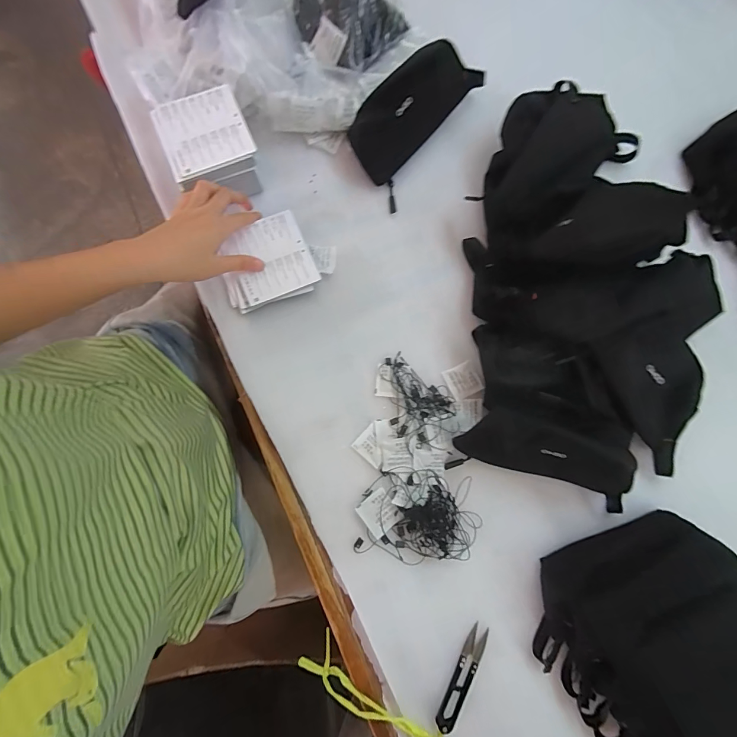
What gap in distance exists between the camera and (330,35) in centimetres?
48.0

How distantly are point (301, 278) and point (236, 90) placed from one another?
0.258 meters

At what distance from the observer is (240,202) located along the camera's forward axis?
0.457m

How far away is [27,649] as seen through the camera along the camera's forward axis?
199 millimetres

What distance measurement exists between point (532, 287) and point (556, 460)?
193 millimetres

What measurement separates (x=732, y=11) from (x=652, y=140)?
26.3 cm

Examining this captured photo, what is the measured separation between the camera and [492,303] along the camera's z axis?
0.439 meters

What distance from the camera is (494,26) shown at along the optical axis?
906 millimetres

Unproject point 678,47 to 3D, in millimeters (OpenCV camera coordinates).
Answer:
(729, -755, 891)

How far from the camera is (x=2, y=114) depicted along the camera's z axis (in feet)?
4.495

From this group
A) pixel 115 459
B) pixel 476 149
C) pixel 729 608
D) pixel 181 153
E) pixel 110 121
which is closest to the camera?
pixel 115 459

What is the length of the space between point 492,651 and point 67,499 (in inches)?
17.09

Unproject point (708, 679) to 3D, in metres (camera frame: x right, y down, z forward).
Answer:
(0.310, 0.283, 0.355)

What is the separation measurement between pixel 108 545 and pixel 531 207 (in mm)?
526

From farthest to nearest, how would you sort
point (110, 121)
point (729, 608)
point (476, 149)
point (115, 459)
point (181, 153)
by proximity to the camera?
point (110, 121) → point (476, 149) → point (181, 153) → point (729, 608) → point (115, 459)

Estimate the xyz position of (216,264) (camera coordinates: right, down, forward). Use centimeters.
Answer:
(-16.5, -11.3, 41.1)

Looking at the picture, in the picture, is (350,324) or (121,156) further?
(121,156)

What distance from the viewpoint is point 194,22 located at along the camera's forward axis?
1.538 feet

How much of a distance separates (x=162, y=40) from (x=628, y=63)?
3.551 feet

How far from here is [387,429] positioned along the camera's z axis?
0.447m

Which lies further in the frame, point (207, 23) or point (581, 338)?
point (207, 23)

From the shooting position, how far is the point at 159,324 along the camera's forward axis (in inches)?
19.74

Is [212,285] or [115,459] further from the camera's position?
[212,285]
